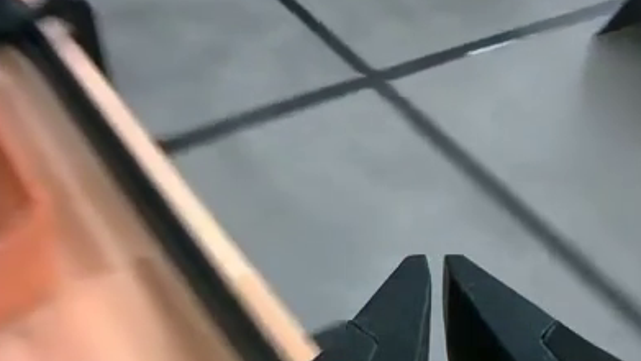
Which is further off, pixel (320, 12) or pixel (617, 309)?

pixel (320, 12)

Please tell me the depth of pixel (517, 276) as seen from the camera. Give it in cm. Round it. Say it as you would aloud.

one hundred forty-two centimetres

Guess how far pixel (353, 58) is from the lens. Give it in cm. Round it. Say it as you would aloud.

two hundred five centimetres

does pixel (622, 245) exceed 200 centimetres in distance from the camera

no

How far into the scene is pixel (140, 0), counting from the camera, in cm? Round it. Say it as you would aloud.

two hundred sixteen centimetres

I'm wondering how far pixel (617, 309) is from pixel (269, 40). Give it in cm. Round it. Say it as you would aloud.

one hundred fifty-two centimetres

